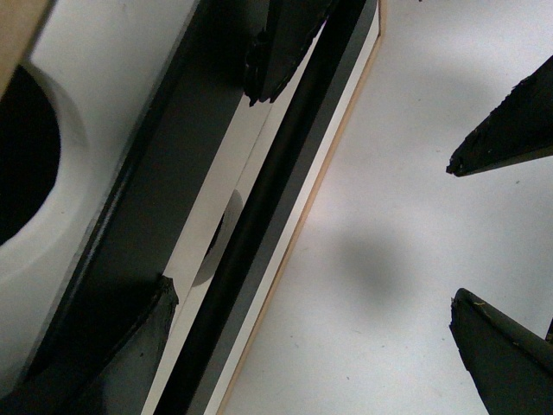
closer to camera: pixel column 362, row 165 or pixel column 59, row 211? Pixel column 59, row 211.
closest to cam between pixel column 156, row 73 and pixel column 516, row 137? Pixel column 156, row 73.
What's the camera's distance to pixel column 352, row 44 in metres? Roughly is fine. 0.10 meters.
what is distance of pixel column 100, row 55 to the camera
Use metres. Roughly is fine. 0.06 meters.
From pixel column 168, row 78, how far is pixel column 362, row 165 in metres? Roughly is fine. 0.19 meters.
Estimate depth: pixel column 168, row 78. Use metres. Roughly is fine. 0.07 meters.
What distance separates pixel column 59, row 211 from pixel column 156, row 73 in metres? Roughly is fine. 0.03 meters.
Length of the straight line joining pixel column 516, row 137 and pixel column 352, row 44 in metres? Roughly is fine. 0.05 meters.
